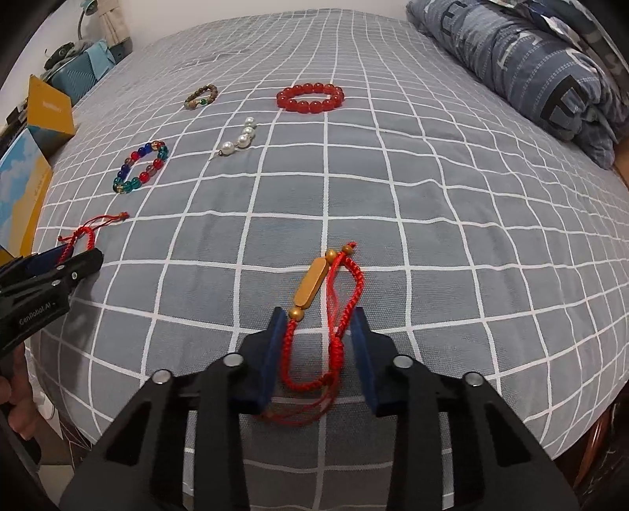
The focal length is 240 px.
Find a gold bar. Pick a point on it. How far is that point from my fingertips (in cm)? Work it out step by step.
Where the fingertips would meet: at (323, 322), depth ≈ 12.9 cm
Gold bar: at (309, 288), depth ≈ 12.4 cm
Ahead = object depth - fingertip depth = 12.4 - 12.9 = -0.5 cm
Right of the fingertips ≈ -0.7 cm
Down from the fingertips ≈ -2.0 cm
Straight-line distance = √(ahead² + right² + down²) = √((-0.5)² + (-0.7)² + (-2.0)²) = 2.2 cm
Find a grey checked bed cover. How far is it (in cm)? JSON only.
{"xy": [490, 233], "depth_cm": 15.1}
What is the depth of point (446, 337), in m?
0.112
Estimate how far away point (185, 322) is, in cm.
11.2
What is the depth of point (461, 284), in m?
0.131
